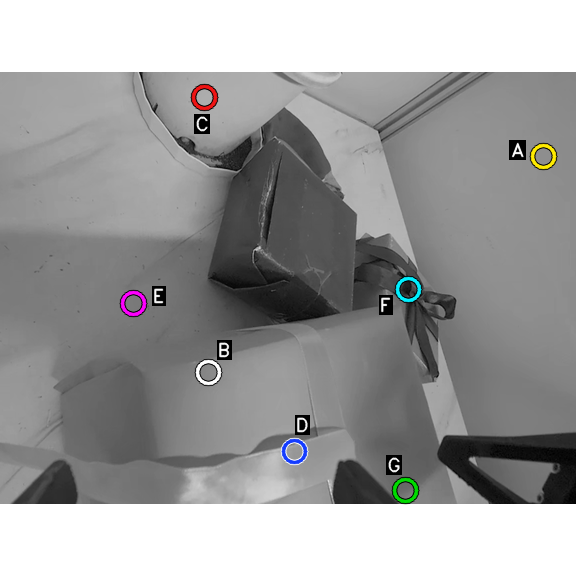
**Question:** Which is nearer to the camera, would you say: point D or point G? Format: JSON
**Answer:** {"result": "point D"}

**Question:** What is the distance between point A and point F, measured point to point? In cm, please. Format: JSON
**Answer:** {"result_cm": 40.8}

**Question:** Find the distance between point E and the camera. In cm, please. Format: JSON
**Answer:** {"result_cm": 26.3}

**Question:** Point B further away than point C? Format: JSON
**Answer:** {"result": false}

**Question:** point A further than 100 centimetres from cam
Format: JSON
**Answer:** {"result": false}

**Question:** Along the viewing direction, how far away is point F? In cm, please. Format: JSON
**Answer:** {"result_cm": 44.8}

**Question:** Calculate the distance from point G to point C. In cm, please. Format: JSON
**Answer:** {"result_cm": 32.3}

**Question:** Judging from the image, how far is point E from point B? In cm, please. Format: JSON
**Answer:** {"result_cm": 15.2}

